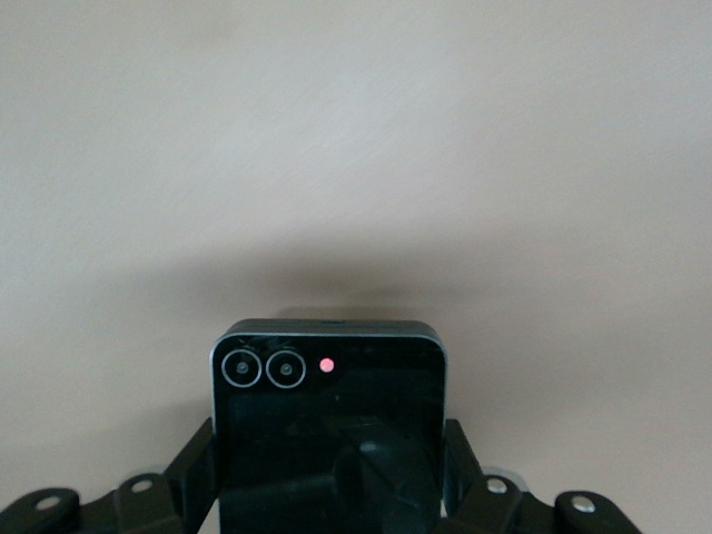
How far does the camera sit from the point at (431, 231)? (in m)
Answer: It's roughly 0.178 m from the lens.
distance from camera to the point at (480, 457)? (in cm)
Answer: About 19.4 cm from the camera.
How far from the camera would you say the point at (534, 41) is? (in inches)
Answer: Looks like 6.7 in.
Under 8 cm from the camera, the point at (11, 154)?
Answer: no
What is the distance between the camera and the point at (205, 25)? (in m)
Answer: Close to 0.161 m.
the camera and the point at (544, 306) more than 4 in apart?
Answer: yes
